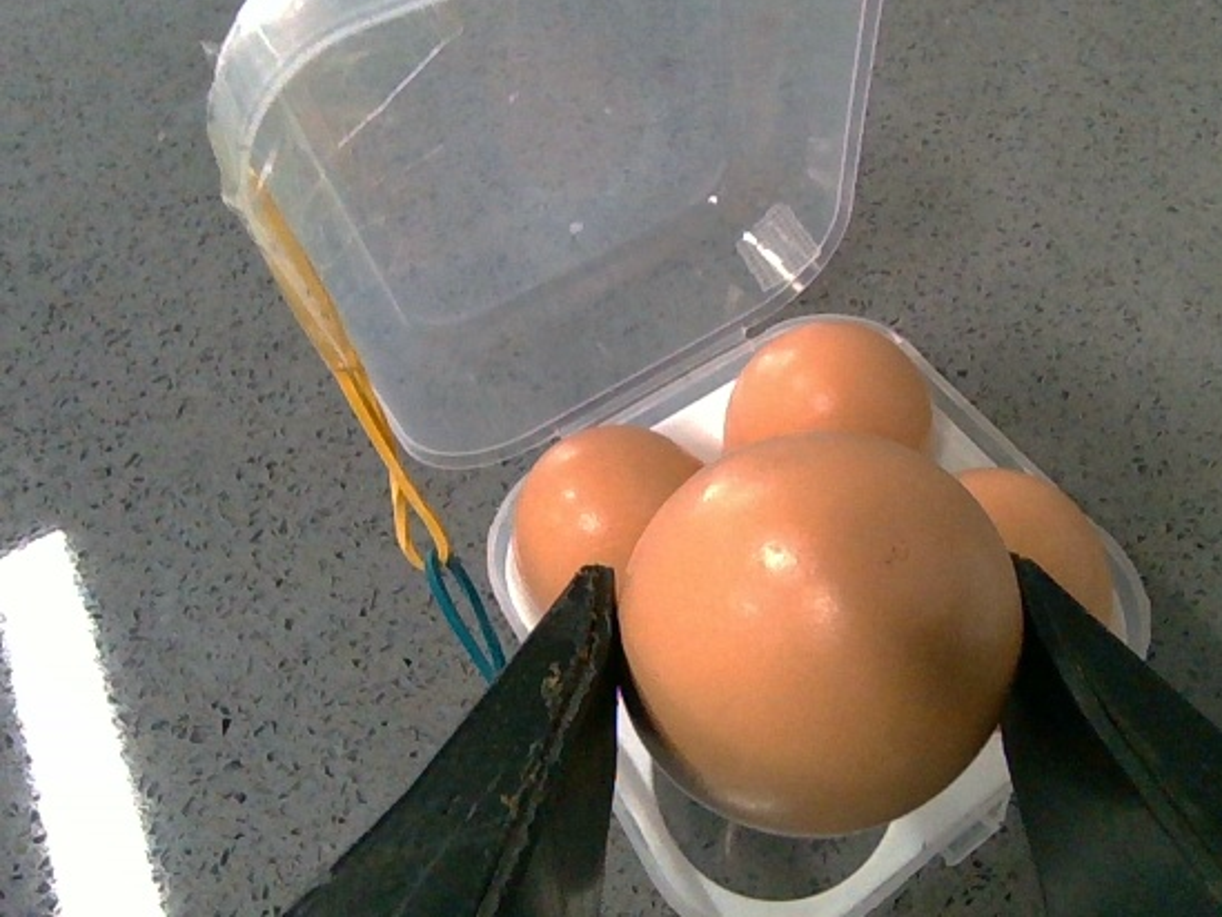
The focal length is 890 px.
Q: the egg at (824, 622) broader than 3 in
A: no
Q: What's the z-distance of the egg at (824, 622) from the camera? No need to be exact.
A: roughly 8 cm
